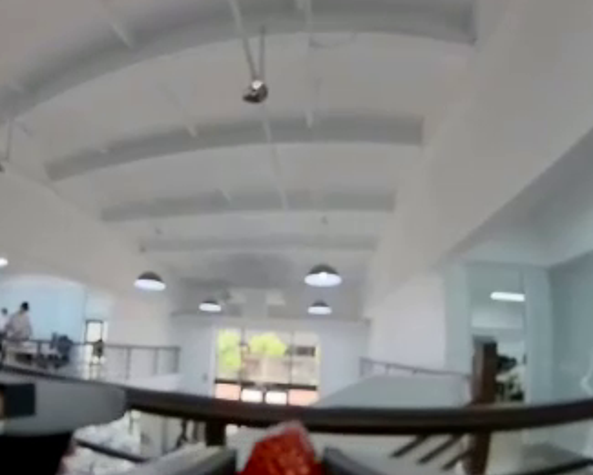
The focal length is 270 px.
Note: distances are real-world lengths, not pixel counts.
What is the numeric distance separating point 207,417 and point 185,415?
7.3 centimetres

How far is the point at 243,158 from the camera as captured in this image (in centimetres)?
399.2

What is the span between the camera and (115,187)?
4.441m

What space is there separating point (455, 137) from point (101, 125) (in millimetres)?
4094

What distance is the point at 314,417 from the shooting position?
2.027 feet

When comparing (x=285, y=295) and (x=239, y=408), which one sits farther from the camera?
(x=285, y=295)

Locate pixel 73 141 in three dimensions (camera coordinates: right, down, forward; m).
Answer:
(-3.088, -1.573, 3.362)

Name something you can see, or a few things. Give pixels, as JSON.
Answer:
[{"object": "strawberry", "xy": [283, 468]}]

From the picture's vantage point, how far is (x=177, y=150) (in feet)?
11.781

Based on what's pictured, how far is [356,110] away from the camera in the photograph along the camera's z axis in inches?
127.33

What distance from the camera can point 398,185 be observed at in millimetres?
4407

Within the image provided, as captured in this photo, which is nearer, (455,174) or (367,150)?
(455,174)

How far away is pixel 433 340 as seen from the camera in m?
3.271

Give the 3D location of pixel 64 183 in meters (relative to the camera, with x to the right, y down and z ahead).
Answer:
(-3.995, -1.204, 4.096)

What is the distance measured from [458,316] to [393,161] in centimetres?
224.8

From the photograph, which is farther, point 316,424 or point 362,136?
point 362,136

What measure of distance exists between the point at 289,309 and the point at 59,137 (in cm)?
560.2

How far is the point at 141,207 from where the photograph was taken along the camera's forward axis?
5075 mm
